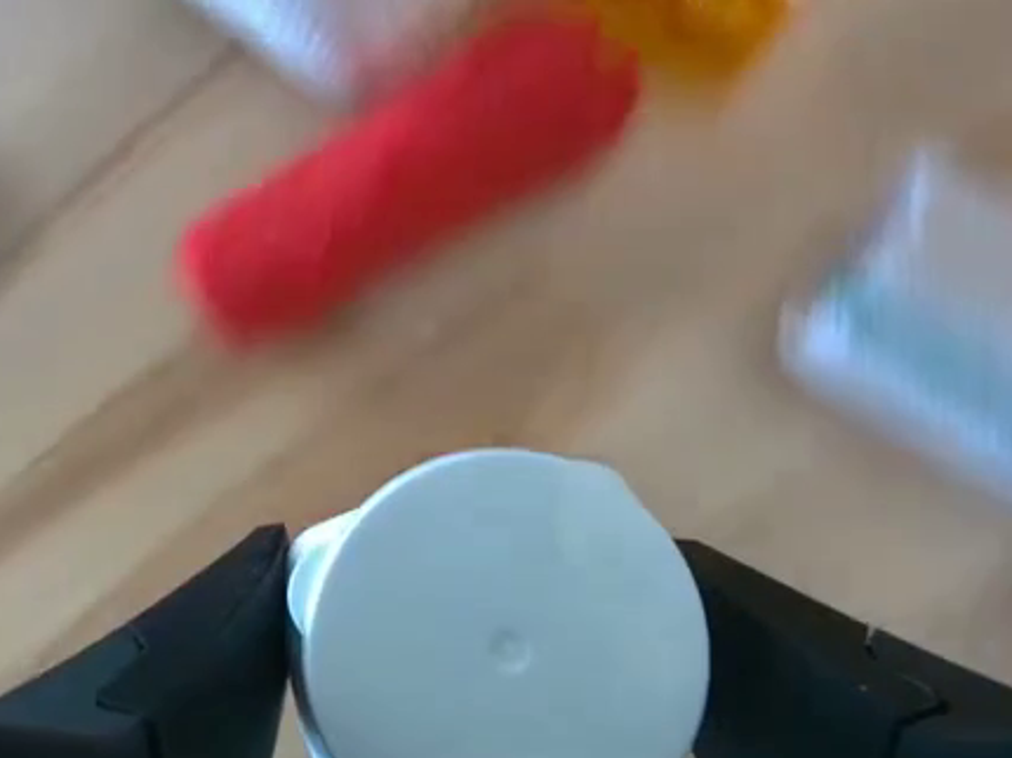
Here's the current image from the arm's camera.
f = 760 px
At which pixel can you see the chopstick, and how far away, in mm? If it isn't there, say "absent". absent
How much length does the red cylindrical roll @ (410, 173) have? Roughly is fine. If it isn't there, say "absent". It measures roughly 119 millimetres.
